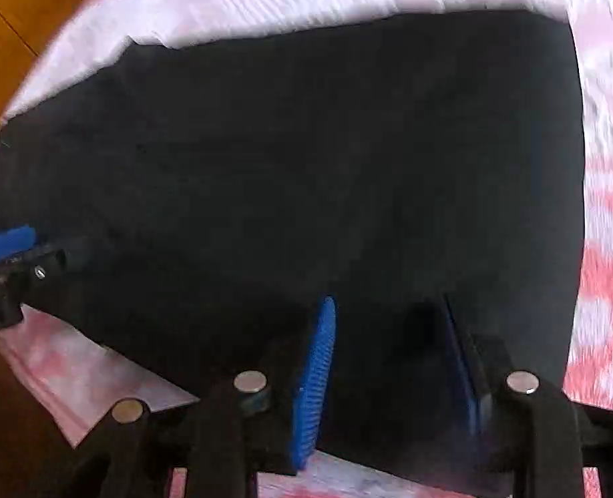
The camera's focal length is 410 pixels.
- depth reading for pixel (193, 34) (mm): 394
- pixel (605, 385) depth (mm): 144
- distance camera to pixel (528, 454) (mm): 59
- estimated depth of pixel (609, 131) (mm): 184
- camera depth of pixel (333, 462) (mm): 169
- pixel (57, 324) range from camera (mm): 294
